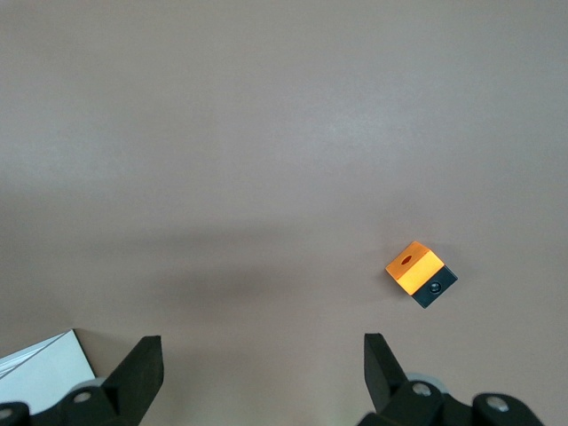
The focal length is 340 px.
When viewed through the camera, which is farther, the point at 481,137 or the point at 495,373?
the point at 495,373

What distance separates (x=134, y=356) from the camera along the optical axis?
5.44 inches

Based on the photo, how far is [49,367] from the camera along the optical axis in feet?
1.820

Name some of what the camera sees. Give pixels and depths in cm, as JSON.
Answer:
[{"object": "orange square block", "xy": [417, 269], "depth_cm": 53.1}]

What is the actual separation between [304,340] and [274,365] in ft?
0.247

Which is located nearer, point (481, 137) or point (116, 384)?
point (116, 384)

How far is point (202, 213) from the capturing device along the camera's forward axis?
23.80 inches

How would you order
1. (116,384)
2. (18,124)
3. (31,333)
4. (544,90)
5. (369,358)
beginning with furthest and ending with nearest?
(31,333) → (18,124) → (544,90) → (369,358) → (116,384)

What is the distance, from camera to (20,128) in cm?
59.7

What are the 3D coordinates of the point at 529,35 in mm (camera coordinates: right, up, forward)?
(389, 287, 545)

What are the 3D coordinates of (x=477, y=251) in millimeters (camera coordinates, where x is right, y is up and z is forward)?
(334, -65, 594)

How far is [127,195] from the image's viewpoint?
1.987ft

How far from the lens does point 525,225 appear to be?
58.5 centimetres

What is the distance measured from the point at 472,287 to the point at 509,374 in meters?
0.181

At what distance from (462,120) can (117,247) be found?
25.12 inches

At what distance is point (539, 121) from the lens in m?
0.561

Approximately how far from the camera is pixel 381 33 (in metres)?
0.553

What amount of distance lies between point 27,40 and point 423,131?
68.5 cm
